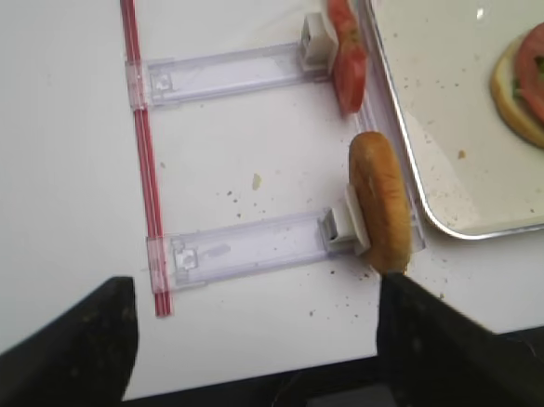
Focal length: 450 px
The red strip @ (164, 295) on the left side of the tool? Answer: yes
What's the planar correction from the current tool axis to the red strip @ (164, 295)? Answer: 61 mm to the left, 103 mm down
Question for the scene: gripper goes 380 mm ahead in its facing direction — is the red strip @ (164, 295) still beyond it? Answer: no
